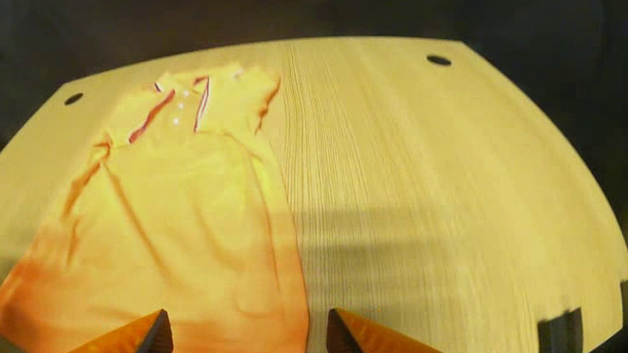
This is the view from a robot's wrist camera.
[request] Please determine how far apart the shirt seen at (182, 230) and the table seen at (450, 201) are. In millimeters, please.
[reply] 262
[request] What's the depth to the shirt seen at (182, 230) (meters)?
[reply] 0.261
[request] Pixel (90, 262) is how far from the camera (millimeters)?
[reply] 221
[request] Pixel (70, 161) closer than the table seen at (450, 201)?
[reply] nope
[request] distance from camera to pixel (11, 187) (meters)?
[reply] 0.319
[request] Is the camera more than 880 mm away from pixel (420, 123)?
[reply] nope
